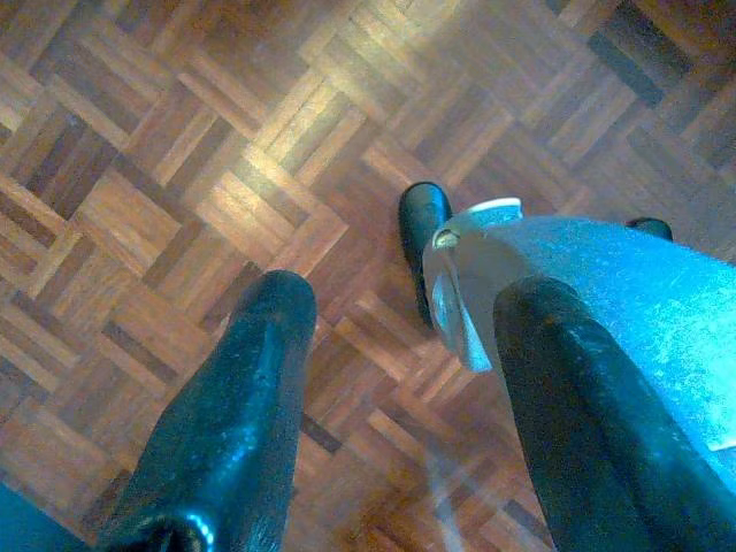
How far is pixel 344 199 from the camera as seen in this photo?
62.6 centimetres

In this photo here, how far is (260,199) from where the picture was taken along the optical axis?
632 mm

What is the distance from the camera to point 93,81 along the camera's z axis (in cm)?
61.4

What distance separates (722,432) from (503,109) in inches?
22.54

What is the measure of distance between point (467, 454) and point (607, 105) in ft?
1.719

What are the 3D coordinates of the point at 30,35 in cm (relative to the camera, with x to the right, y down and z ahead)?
(-44.1, -31.3, 60.9)

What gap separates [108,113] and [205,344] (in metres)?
0.340

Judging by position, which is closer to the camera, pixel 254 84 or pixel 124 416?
pixel 254 84

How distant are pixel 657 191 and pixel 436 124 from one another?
310mm

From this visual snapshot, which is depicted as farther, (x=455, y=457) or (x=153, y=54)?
(x=455, y=457)

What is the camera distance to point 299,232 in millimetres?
637

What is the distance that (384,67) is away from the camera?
23.49 inches

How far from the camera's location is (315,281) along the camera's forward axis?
650 mm

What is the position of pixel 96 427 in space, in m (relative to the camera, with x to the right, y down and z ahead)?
(-0.406, 0.230, 0.692)

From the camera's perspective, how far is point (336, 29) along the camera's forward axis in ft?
1.938

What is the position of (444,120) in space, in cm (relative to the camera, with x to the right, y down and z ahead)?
(10.0, -20.1, 60.6)

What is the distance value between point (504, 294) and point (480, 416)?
626 millimetres

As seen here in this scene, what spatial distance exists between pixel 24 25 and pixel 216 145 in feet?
0.947

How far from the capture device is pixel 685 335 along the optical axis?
109 mm

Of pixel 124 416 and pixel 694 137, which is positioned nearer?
pixel 694 137

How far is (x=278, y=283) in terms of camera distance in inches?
3.61
